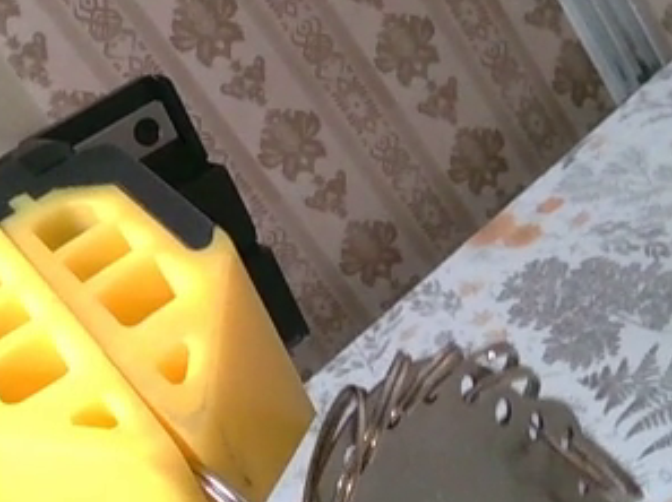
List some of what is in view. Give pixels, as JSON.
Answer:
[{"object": "flat grey-brown fob", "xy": [458, 473]}]

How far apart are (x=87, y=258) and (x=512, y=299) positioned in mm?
621

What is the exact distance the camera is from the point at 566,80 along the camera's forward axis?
0.927 m

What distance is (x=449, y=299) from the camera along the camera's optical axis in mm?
775

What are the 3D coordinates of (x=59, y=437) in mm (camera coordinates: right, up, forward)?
(-34, -23, 106)

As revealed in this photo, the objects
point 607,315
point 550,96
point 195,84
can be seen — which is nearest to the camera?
point 607,315

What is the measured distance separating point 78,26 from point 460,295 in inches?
15.53

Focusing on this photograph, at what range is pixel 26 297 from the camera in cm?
12.7

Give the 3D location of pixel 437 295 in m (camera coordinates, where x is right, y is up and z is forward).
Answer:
(0.085, -0.038, 0.789)

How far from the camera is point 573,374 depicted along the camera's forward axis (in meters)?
0.627

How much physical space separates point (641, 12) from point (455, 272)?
0.324 meters

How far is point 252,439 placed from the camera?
11.5 centimetres

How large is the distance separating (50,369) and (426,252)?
798mm

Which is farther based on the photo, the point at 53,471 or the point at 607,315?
the point at 607,315

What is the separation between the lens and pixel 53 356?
0.390 ft

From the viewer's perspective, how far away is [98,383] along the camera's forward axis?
11.2cm

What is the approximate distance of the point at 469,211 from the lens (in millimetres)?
917

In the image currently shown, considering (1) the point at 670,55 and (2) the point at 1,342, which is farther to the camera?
(1) the point at 670,55
